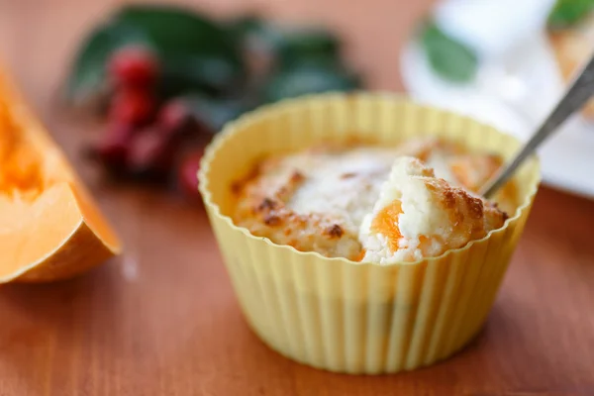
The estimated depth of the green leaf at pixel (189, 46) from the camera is 33.9 cm.
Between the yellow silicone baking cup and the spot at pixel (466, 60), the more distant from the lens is the spot at pixel (466, 60).
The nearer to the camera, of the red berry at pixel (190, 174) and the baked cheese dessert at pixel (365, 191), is the baked cheese dessert.
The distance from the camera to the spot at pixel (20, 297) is 25.7 cm.
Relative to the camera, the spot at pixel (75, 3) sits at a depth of 40.5 cm.
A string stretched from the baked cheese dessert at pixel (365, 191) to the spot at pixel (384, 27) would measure 15.8 cm.
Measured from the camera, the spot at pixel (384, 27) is 38.5 cm away.
